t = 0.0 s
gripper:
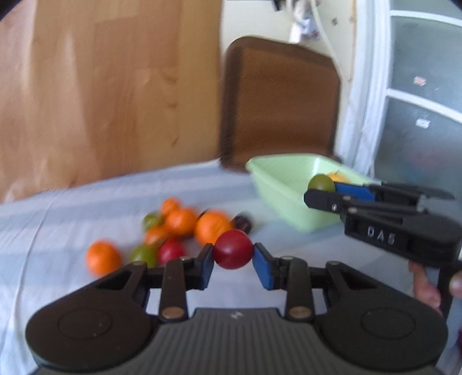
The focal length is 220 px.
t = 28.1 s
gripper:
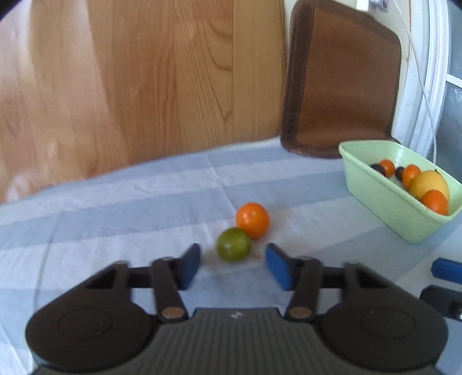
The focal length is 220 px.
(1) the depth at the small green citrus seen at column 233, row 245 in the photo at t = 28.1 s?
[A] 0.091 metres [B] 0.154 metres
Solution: [B]
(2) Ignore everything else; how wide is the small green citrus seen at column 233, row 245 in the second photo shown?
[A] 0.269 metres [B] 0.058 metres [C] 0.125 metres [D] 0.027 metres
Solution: [D]
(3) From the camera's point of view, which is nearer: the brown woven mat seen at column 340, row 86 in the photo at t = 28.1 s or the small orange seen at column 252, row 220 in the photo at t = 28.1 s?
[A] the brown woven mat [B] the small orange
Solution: [B]
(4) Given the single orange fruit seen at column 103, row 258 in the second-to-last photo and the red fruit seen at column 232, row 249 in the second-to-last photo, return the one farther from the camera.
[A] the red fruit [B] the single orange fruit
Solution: [B]
